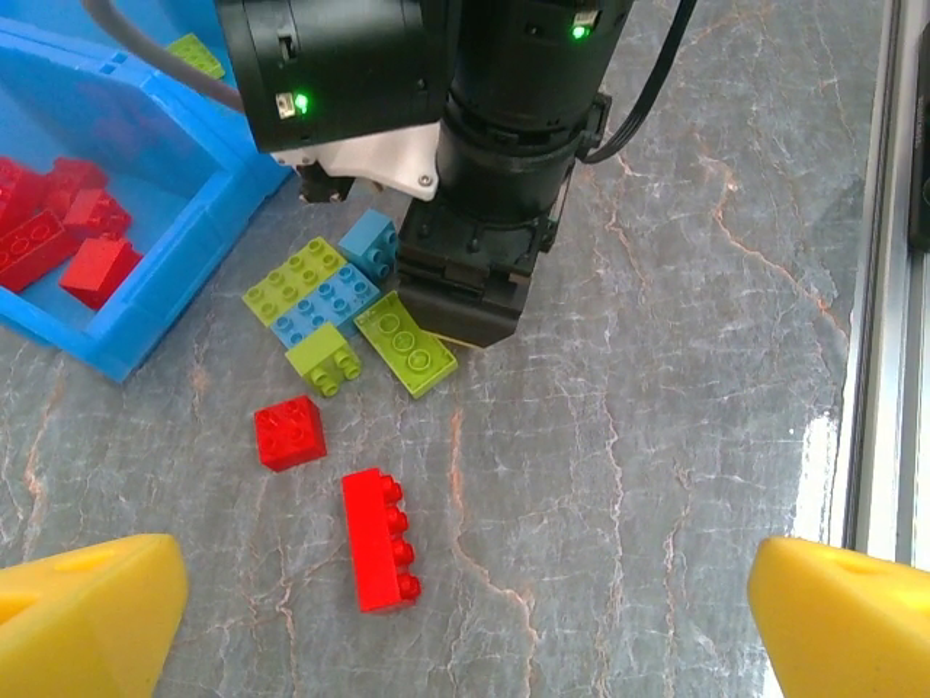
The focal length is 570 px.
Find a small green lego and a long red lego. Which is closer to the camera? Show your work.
Small green lego: at (327, 359), depth ~ 31.6 cm
Long red lego: at (379, 543), depth ~ 26.5 cm
Comparison: 26.5 < 31.6
Closer to the camera: long red lego
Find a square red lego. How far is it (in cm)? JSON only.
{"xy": [288, 431], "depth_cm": 30.9}
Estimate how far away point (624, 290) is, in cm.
34.2
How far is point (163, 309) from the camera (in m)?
0.34
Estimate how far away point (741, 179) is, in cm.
36.5
